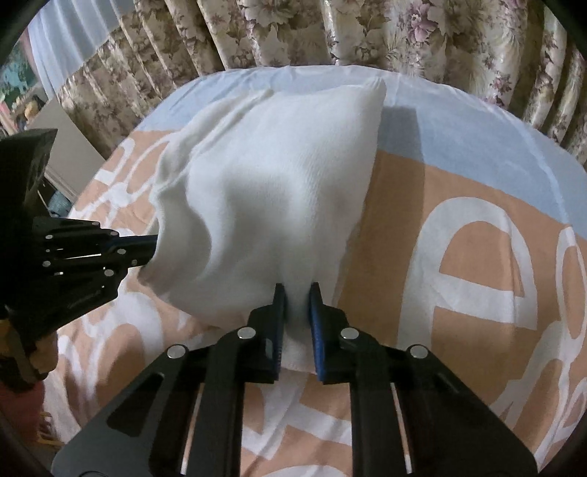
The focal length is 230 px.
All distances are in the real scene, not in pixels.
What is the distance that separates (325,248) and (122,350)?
0.219 m

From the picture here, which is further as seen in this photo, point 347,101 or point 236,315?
point 347,101

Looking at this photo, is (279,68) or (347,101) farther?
(279,68)

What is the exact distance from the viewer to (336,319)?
0.296 ft

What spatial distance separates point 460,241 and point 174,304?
23.6 cm

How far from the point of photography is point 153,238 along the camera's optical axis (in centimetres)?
15.6

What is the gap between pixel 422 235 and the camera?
0.529 ft

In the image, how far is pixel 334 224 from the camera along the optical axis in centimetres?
13.8

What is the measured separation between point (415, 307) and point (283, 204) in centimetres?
11.3

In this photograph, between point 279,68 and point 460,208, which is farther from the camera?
point 279,68

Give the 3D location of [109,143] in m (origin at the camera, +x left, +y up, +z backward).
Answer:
(1.291, 0.639, -1.093)

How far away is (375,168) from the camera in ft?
0.674

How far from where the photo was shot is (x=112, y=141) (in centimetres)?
110.3

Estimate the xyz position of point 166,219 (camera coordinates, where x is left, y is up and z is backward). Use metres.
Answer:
(0.095, 0.011, -0.149)

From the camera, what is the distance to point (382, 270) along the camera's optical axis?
15.7 cm

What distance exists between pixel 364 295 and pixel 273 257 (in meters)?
0.070

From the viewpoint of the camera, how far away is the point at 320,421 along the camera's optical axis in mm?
108
